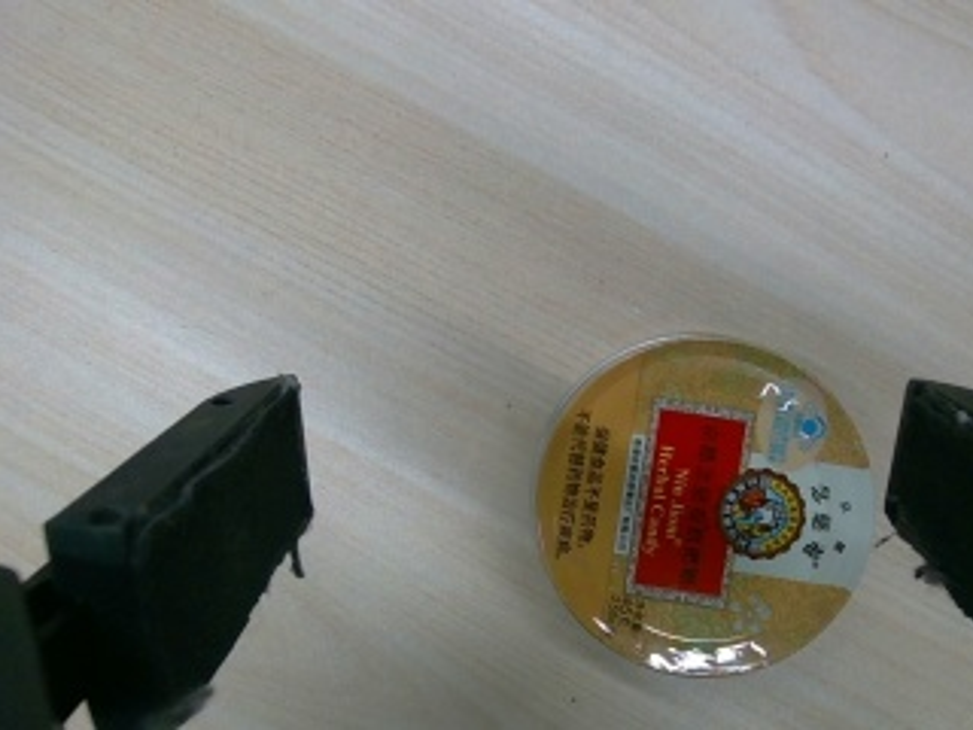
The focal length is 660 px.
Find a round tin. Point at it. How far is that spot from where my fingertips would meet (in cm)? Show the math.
Where the fingertips would meet: at (592, 403), depth ≈ 11.2 cm
Round tin: at (703, 479), depth ≈ 12.8 cm
Ahead = object depth - fingertip depth = 12.8 - 11.2 = 1.6 cm
Right of the fingertips ≈ 2.3 cm
Down from the fingertips ≈ 1.6 cm
Distance = sqrt(ahead^2 + right^2 + down^2) = sqrt(1.6^2 + 2.3^2 + 1.6^2) = 3.2 cm
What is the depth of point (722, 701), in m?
0.155
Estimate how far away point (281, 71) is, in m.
0.160
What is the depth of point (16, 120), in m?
0.161
